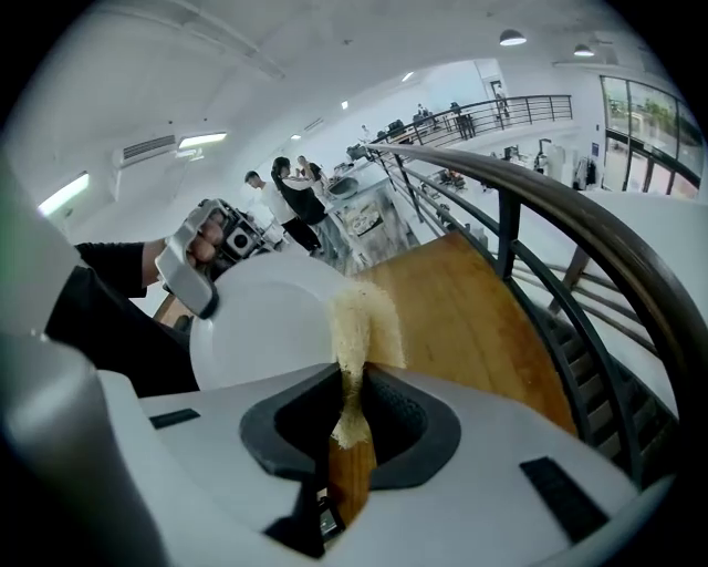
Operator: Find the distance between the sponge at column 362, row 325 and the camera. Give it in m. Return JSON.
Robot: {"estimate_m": 0.102}
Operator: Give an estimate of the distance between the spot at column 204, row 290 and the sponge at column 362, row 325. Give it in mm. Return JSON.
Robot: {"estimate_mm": 120}
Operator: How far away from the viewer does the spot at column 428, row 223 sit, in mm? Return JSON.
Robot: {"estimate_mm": 1537}
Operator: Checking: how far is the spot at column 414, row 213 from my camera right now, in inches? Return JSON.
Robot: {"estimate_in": 76.4}
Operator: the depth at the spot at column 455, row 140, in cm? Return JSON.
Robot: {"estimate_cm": 330.0}
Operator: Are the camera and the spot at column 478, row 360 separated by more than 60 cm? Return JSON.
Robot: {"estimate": false}
